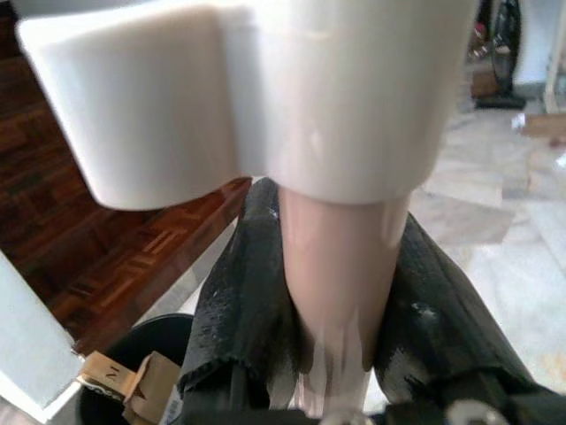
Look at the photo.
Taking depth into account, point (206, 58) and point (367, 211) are 4.0 centimeters apart.
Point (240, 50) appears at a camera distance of 6.0 centimeters.
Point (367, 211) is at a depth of 6.8 centimeters.
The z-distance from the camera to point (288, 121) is 6.3 centimeters.
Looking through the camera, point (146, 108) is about 6.2 centimeters away.
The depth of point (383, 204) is 6.9 centimeters.
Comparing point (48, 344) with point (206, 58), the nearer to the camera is point (206, 58).
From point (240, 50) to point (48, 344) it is 107.3 centimeters.
